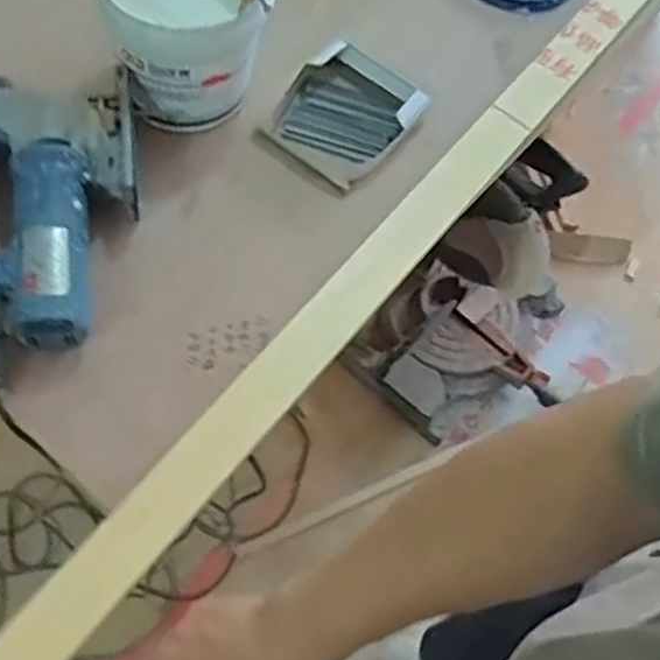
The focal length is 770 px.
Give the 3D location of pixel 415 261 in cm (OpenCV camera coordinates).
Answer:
(7.9, -6.6, 76.7)

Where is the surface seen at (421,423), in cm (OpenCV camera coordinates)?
(16.4, 17.8, 148.1)

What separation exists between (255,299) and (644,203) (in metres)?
1.307

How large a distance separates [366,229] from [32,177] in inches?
12.45

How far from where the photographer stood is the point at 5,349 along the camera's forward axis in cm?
64.1

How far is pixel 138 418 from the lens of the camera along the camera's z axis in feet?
2.127

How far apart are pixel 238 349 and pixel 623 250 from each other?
4.197ft

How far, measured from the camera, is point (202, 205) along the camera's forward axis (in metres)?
0.754

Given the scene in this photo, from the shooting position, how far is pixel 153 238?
2.385 feet

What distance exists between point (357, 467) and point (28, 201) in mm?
967

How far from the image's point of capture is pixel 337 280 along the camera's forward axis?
2.438ft

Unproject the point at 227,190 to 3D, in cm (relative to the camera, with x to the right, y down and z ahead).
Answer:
(-10.5, -13.8, 76.2)

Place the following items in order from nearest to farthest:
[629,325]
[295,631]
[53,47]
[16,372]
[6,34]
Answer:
[295,631]
[16,372]
[53,47]
[6,34]
[629,325]

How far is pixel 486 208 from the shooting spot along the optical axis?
1252 mm

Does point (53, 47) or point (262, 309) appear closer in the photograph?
point (262, 309)

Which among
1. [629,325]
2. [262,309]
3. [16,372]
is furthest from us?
[629,325]

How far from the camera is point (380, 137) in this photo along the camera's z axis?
2.674 ft

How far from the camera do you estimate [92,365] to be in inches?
26.13

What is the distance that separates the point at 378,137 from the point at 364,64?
0.084 m

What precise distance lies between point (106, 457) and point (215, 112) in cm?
35.9

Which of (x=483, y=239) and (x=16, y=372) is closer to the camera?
(x=16, y=372)

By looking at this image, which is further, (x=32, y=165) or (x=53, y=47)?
(x=53, y=47)

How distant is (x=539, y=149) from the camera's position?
4.059 feet
